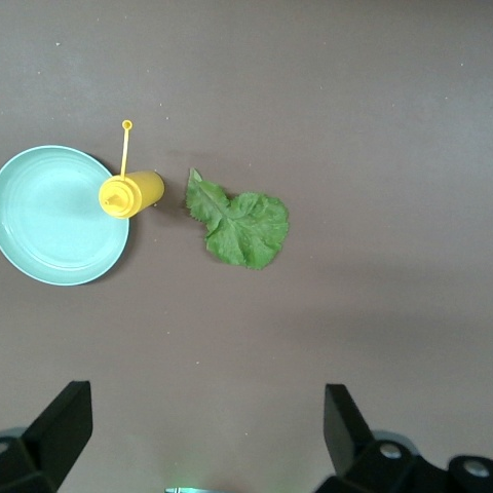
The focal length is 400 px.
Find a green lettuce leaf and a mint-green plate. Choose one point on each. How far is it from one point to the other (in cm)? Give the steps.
Green lettuce leaf: pixel (248, 225), depth: about 57.2 cm
Mint-green plate: pixel (51, 228), depth: about 57.7 cm
Offset in the image plane: about 28.6 cm
Depth offset = 57.7 - 57.2 = 0.5 cm
Straight-line distance = sqrt(offset in the image plane^2 + depth offset^2) = sqrt(28.6^2 + 0.5^2) = 28.6 cm
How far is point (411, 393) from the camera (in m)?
0.641
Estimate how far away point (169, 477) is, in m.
0.684
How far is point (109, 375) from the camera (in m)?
0.639
